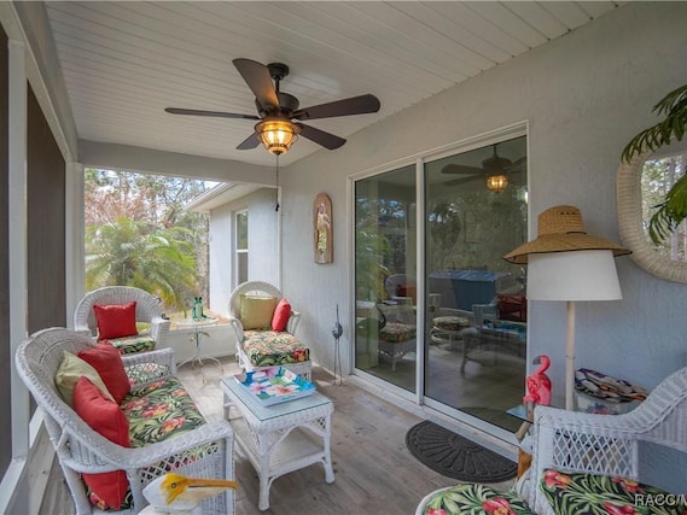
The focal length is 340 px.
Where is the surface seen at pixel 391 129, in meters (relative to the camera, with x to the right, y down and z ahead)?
(0.46, -1.23, 3.26)

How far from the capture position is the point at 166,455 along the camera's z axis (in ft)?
4.58

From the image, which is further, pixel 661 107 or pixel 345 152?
pixel 345 152

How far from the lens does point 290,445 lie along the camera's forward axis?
2.24 m

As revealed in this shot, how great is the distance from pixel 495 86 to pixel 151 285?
543 centimetres

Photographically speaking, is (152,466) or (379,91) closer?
(152,466)

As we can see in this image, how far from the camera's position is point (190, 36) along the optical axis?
2.03 meters

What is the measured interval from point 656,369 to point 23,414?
10.1ft

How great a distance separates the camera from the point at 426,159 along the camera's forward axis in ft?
9.85

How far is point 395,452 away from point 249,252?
4.86 meters

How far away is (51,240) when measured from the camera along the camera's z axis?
264 cm

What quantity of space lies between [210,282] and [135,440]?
7381mm

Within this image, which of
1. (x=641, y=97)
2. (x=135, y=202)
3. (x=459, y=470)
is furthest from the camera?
(x=135, y=202)

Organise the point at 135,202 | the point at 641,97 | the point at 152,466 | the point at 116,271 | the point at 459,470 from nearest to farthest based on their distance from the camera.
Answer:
the point at 152,466
the point at 641,97
the point at 459,470
the point at 116,271
the point at 135,202

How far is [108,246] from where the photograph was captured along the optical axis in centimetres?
534

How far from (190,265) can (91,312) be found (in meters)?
2.43

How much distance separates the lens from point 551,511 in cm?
127

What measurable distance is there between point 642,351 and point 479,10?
79.4 inches

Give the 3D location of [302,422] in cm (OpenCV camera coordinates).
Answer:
(-25, 101, 205)

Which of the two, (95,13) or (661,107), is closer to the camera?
(661,107)

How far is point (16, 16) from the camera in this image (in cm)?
140

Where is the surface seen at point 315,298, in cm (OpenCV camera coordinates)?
(-36, 53, 434)

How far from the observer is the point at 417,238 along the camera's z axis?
3.08m
